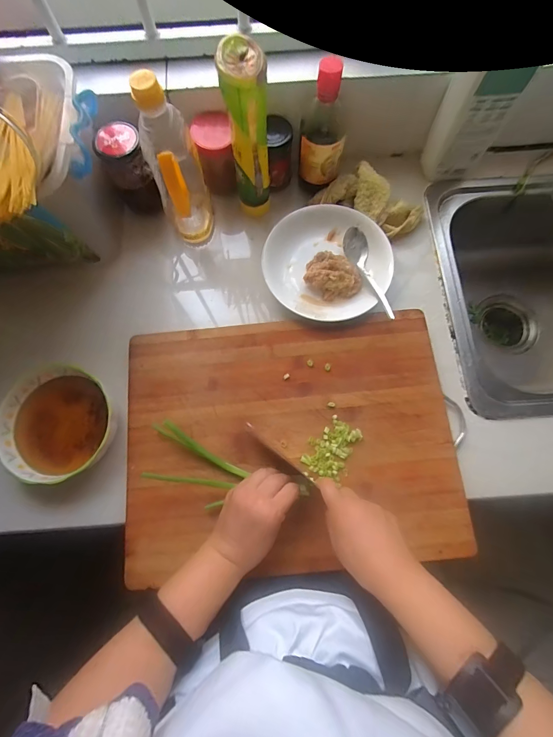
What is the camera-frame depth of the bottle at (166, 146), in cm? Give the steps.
Edge pixels: (139, 69), (205, 243)
Actual span across the line of sight ≈ 27.0 cm
Span in the image = √((205 - 139)² + (243 - 69)²) = 186 px
Focal length ≈ 320 px
Depth = focal length · actual span / span in the image = 320 · 27.0 / 186 = 46.5 cm
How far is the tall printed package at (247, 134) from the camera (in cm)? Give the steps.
Edge pixels: (235, 32), (266, 210)
Actual span across the line of sight ≈ 26.0 cm
Span in the image = √((266 - 235)² + (210 - 32)²) = 181 px
Depth = focal length · actual span / span in the image = 320 · 26.0 / 181 = 46.0 cm
